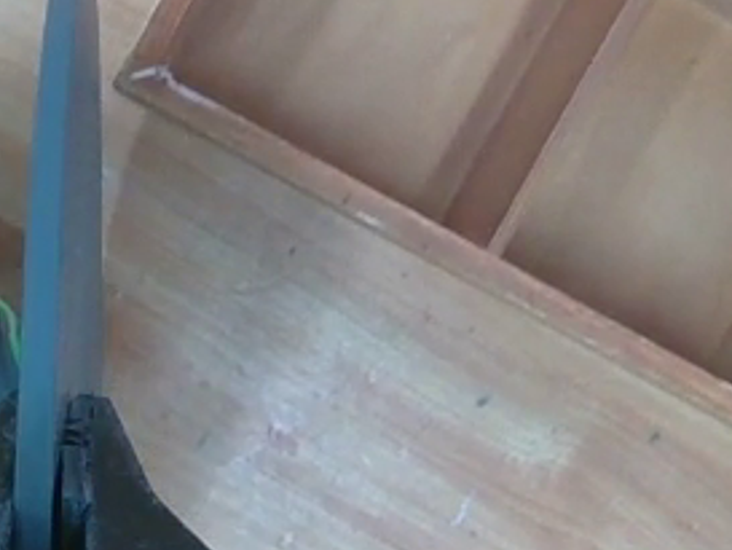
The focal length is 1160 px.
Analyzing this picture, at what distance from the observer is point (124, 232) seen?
0.290 metres

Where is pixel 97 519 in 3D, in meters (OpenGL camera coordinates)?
(-0.023, -0.021, -0.097)

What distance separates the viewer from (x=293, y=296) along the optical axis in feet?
0.985

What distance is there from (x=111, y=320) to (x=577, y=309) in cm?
11.3

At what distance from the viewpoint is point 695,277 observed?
1.036ft

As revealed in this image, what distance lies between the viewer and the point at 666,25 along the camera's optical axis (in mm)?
307

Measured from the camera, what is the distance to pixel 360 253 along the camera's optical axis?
0.302 m

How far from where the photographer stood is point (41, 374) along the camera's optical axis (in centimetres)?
10.9

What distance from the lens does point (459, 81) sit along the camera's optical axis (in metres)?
0.298

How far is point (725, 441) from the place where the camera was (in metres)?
0.326

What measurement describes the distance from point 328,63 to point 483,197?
5.1 centimetres

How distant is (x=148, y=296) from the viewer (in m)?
0.293

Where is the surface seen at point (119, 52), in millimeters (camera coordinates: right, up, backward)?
(-62, 56, -284)

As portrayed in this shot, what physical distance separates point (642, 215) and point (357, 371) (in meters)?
0.081

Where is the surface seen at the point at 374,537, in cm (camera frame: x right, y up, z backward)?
(0.1, -6.9, -31.1)

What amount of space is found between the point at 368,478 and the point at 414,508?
0.57 inches

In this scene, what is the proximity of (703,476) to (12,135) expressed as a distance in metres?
0.200

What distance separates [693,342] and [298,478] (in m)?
0.106
